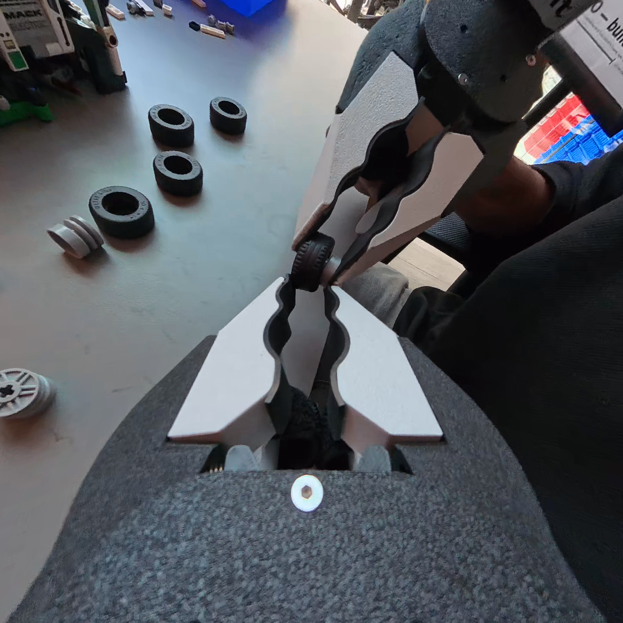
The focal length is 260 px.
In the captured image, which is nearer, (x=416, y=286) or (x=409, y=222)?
(x=409, y=222)

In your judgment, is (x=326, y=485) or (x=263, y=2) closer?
(x=326, y=485)

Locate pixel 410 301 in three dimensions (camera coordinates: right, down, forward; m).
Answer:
(0.142, -0.014, 0.373)

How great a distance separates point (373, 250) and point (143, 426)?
112mm

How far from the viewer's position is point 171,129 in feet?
0.607

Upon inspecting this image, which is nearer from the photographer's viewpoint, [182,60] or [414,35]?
[414,35]

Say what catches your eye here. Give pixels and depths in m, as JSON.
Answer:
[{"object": "grey hub", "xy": [329, 267], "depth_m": 0.129}, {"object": "black tyre", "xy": [311, 264], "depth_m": 0.125}, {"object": "grey table", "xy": [219, 219], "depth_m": 0.184}]

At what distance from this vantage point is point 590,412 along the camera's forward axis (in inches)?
6.21

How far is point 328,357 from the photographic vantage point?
0.174 meters

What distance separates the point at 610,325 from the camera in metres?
0.166

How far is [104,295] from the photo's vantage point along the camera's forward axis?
0.138 metres

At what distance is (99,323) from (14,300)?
0.117 ft

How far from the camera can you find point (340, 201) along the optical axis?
24.0 centimetres

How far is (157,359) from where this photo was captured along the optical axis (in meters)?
0.134

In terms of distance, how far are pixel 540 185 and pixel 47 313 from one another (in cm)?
42.4

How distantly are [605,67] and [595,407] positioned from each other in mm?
517

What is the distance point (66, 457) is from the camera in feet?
0.351

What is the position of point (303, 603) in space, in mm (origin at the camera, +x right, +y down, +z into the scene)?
(-1, 42, 38)
